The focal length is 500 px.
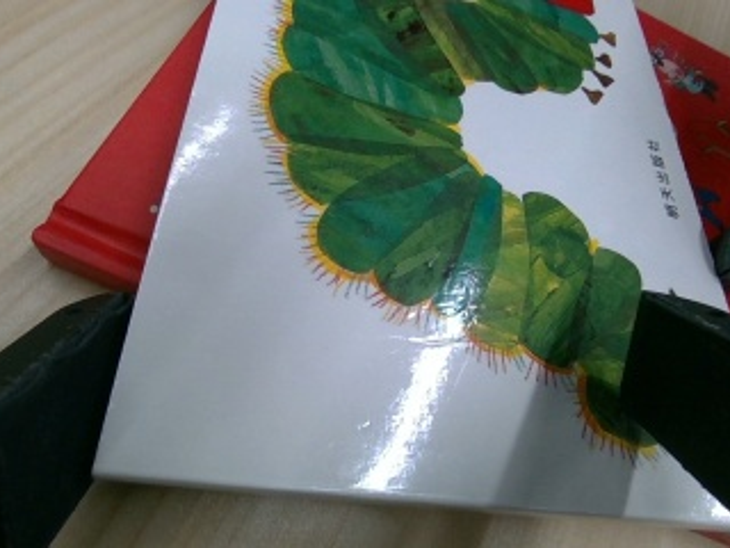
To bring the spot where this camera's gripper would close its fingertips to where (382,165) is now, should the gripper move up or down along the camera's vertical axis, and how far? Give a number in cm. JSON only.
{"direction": "up", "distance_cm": 2.8}

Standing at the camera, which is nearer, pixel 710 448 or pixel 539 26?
pixel 710 448

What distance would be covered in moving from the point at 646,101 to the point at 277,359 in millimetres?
125

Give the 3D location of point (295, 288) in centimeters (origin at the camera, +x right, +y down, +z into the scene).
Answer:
(-1.2, 0.2, 8.1)

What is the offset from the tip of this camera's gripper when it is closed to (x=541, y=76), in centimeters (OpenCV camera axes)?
(4.3, -5.9, 1.7)

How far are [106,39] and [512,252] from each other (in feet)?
0.38

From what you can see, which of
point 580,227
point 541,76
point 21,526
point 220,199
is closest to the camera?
point 21,526

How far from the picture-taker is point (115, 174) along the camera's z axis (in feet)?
0.33

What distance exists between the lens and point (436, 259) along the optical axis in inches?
3.60

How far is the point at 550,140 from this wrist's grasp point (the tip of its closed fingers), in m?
0.05

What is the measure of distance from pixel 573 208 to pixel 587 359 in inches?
1.29

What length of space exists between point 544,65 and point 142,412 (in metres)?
0.13

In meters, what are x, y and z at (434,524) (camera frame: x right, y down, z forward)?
(0.015, 0.053, 0.105)

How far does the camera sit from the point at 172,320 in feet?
0.24

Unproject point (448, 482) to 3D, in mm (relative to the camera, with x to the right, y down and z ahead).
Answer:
(13, 32, 77)

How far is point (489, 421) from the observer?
83mm

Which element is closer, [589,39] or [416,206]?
[416,206]

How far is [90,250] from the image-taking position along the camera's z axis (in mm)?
94

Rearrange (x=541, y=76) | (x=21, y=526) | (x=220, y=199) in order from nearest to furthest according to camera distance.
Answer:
(x=21, y=526), (x=220, y=199), (x=541, y=76)

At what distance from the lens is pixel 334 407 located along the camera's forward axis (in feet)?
0.25

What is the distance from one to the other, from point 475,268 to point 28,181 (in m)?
0.10

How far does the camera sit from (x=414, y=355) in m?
0.08

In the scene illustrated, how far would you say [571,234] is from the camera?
104 millimetres

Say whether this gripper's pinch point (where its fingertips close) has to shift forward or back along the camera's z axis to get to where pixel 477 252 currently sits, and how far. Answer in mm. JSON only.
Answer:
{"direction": "back", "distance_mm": 19}

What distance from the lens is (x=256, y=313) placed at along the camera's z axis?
0.08m

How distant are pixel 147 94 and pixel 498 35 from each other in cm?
9.4
